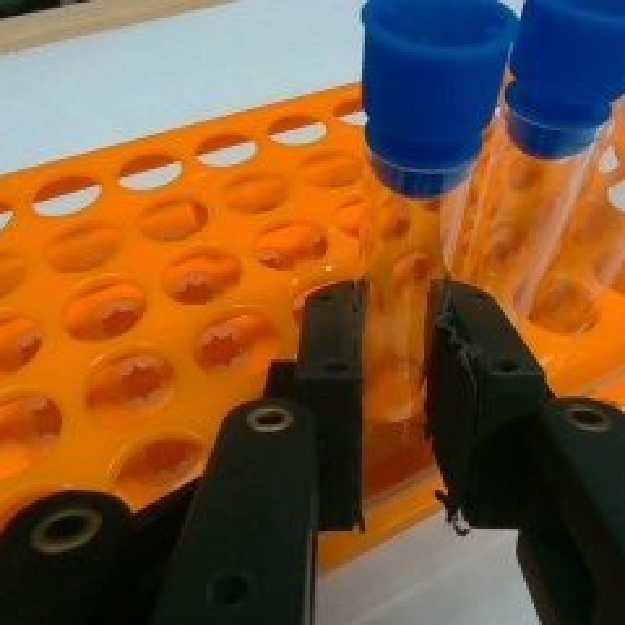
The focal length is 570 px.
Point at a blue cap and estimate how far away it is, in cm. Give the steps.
Pixel: (420, 97)
Opposite edges: (363, 97), (496, 97)
Size in pixels = 496 - 363 = 133 px
True size ~ 1.3 cm
Depth = focal length * true size / size in pixels = 570 * 1.3 / 133 = 5.6 cm
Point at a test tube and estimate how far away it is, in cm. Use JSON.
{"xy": [428, 165], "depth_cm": 6.0}
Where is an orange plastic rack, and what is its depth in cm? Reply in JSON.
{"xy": [42, 316], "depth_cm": 12.5}
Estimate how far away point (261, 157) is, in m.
0.160
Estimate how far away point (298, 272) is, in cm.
13.3
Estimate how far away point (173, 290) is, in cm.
13.2
